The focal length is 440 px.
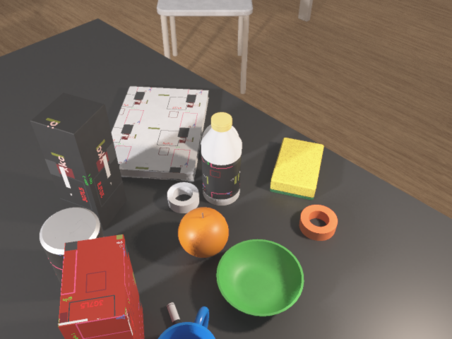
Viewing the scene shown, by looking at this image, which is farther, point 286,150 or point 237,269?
point 286,150

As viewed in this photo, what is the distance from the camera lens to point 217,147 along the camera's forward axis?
64.6 centimetres

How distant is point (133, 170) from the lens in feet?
2.492

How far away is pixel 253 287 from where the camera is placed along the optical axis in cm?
61.6

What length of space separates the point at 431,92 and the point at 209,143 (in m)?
2.067

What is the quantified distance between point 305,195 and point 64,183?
37.8cm

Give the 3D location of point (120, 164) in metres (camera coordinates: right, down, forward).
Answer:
(-0.183, -0.009, 0.766)

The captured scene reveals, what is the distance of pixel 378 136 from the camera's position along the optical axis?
209.4 centimetres

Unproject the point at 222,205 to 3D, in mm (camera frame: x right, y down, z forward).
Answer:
(-6, 59, 726)

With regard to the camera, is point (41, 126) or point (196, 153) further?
point (196, 153)

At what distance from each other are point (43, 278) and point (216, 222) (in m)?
0.259

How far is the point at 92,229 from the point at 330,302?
332 millimetres

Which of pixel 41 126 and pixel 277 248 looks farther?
pixel 277 248

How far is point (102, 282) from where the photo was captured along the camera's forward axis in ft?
1.425

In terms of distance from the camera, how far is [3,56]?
1.044 m

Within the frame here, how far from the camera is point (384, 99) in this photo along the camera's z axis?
7.551 feet

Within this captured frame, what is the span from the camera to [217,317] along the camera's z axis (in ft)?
1.932

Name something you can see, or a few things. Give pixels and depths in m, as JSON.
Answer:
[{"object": "bowl", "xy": [260, 277], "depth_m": 0.627}, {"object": "book", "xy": [159, 133], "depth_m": 0.825}]
